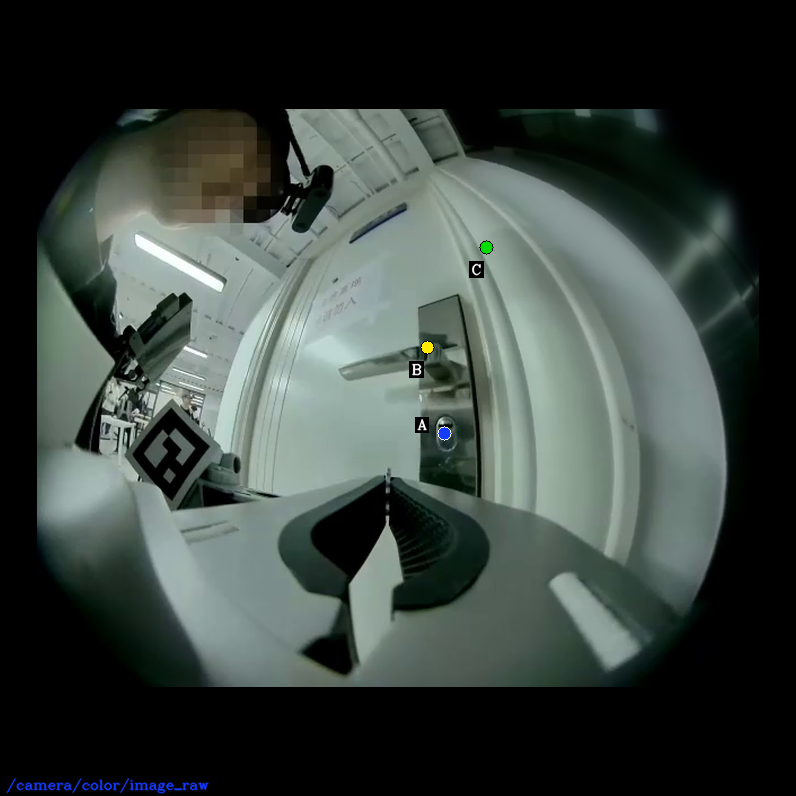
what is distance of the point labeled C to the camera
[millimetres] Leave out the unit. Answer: 183
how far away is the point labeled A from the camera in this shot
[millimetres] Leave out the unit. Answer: 182
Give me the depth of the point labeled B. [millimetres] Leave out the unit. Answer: 164
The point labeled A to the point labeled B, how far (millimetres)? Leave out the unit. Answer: 94
